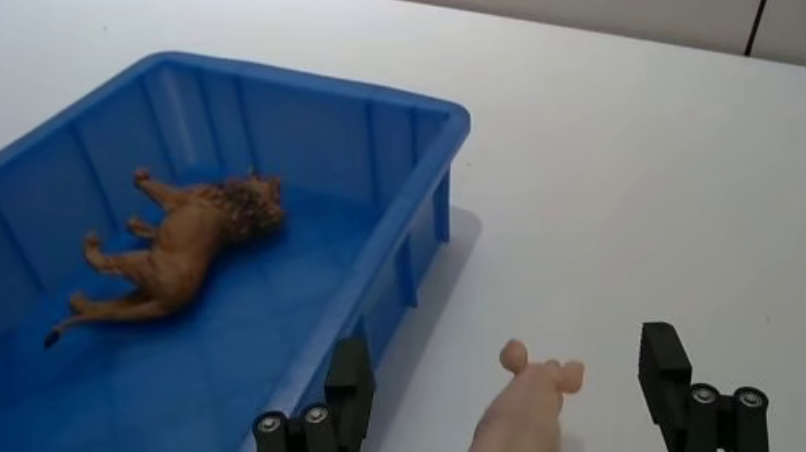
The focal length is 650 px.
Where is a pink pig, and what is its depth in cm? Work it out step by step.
Location: (521, 420)
Endpoints: (483, 411), (561, 437)
Span in pixels = √((561 − 483)² + (437 − 411)²) = 82 px
True span ≈ 2.7 cm
Distance from the camera = focal length × true span ÷ span in pixels = 650 × 2.7 ÷ 82 = 21.4 cm
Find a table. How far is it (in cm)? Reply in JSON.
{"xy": [752, 202], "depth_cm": 37.5}
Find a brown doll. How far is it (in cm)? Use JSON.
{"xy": [181, 251], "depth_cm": 28.9}
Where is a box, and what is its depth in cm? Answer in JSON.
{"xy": [295, 81], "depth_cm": 32.7}
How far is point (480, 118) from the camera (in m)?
0.434
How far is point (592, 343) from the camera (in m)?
0.293
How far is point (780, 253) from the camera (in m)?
0.342
